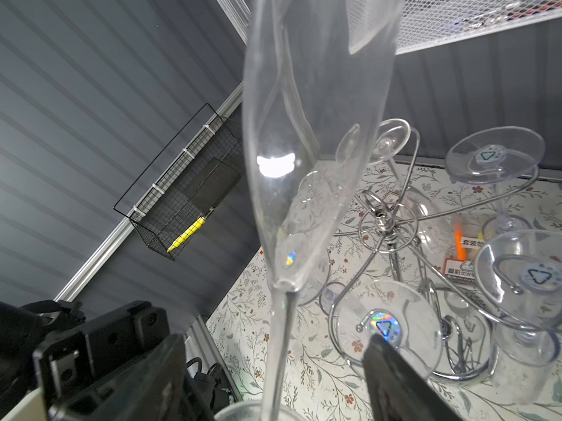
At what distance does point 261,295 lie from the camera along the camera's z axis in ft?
2.480

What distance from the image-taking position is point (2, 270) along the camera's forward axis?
21.97 inches

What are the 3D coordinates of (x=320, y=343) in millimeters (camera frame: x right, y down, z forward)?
(86, 278, 571)

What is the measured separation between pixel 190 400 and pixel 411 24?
0.450m

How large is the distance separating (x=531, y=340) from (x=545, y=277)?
10.4 cm

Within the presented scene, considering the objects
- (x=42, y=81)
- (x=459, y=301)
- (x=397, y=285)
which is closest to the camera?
(x=397, y=285)

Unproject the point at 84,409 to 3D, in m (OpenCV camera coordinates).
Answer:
(-0.099, 0.094, 0.127)

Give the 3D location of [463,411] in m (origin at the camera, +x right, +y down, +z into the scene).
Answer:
(0.270, 0.280, 0.387)

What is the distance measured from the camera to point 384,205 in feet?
0.818

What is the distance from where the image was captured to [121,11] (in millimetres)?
565

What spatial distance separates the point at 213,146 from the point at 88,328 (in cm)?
64.0

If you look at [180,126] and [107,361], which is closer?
[107,361]

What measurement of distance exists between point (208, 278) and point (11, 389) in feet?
2.352

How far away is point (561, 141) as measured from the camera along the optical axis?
0.463m

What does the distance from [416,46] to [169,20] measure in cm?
59.4

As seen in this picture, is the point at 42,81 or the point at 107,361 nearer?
the point at 107,361

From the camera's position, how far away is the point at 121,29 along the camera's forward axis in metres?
0.572

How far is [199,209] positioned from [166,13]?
47.0 cm

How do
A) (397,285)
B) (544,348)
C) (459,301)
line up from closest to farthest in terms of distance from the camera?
1. (397,285)
2. (544,348)
3. (459,301)

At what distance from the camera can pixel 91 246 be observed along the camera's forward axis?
0.643 meters

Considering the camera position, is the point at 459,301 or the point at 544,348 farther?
the point at 459,301

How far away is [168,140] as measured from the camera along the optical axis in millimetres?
685

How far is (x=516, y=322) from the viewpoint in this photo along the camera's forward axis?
6.60 inches
